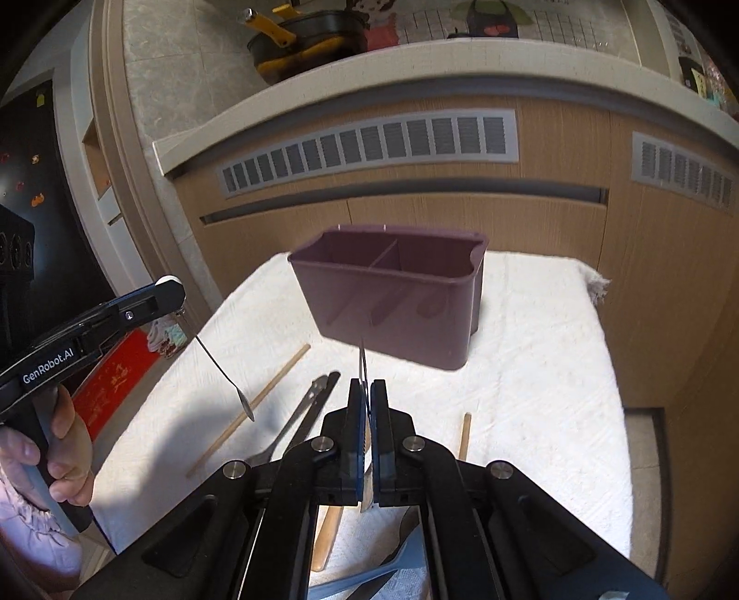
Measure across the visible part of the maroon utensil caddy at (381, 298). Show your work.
Real size ~ 13.0 cm
Endpoints: (375, 350), (391, 226)
Size in pixels = sqrt((391 - 375)**2 + (350 - 226)**2) = 125 px
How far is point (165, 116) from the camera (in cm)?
48.3
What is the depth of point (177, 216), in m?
0.617
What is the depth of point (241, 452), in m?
0.227
